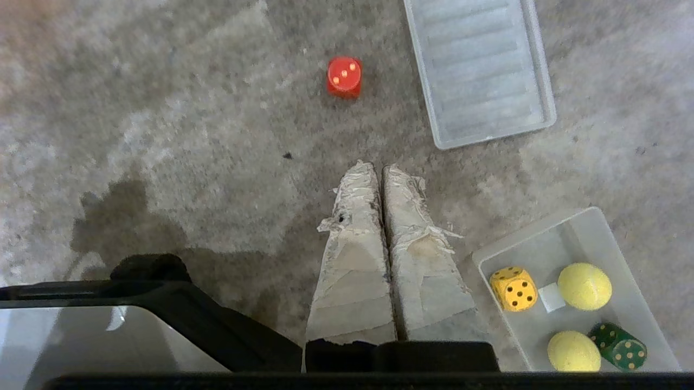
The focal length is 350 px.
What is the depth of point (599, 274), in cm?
48.9
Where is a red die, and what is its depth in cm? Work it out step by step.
Location: (344, 77)
Edges: (327, 77), (361, 77)
Size in pixels = 361 - 327 = 34 px
Actual size ≈ 4.8 cm
Depth = focal length * actual size / size in pixels = 350 * 4.8 / 34 = 49.4 cm
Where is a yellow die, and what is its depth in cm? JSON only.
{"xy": [513, 288], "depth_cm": 48.9}
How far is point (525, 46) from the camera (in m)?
0.517
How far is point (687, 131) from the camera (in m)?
0.510
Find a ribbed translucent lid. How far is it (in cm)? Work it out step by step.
Location: (480, 70)
Edges: (419, 76), (543, 49)
Size in pixels = sqrt((543 - 419)^2 + (76 - 49)^2) = 127 px
Actual size ≈ 18.2 cm
Depth = focal length * actual size / size in pixels = 350 * 18.2 / 127 = 50.2 cm
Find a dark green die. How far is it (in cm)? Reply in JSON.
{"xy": [618, 346], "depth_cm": 47.9}
